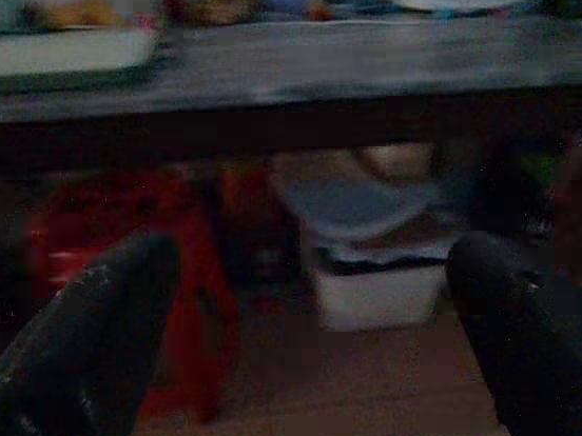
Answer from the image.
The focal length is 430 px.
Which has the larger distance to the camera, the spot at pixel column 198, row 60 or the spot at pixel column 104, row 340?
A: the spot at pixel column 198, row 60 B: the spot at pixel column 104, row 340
A
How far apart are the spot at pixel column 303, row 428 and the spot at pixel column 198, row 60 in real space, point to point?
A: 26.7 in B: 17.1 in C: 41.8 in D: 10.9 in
A
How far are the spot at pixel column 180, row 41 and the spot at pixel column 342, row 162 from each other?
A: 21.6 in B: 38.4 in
A
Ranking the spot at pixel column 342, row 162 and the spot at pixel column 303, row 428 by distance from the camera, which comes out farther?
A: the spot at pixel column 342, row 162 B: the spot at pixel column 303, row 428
A
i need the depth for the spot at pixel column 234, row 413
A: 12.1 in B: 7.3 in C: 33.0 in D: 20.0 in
C
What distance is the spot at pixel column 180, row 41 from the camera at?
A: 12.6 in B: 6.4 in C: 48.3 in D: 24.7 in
D
